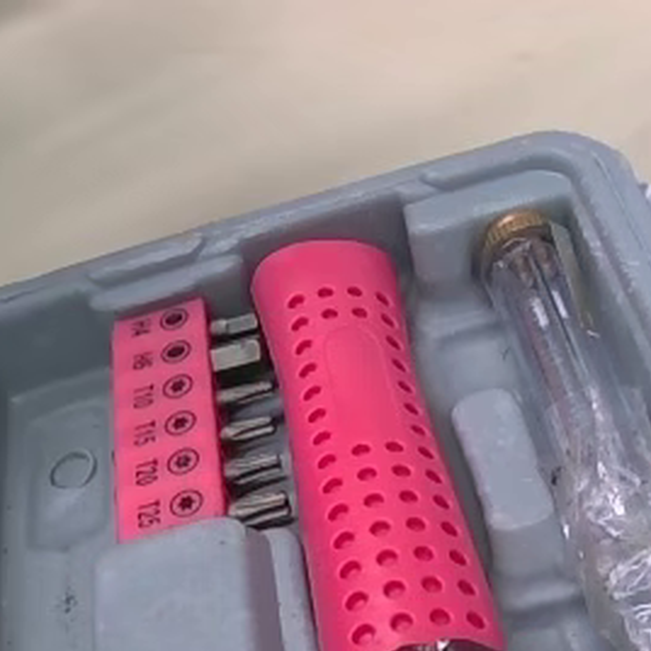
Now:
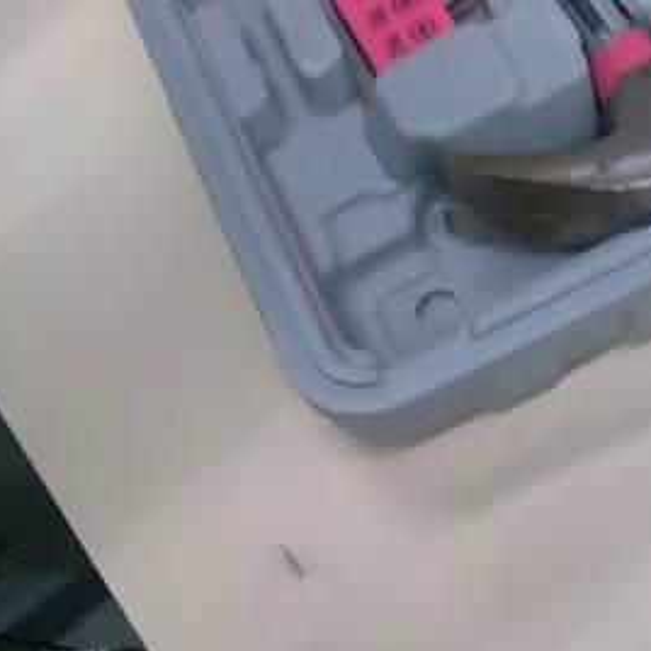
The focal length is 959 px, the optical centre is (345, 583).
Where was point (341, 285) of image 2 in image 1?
out of view
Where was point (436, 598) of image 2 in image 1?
out of view
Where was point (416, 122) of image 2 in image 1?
out of view
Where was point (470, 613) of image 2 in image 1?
out of view
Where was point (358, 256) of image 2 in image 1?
out of view
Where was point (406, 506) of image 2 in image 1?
out of view
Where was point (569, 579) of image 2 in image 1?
out of view
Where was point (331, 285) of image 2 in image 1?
out of view
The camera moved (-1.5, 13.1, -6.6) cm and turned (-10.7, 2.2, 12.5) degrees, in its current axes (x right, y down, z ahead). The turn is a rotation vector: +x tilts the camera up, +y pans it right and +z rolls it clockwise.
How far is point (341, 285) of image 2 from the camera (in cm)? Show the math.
In image 1: out of view, so can't triangulate
Depth by eye ≈ 16.6 cm
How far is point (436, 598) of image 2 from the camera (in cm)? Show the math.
In image 1: out of view, so can't triangulate
Depth by eye ≈ 15.6 cm
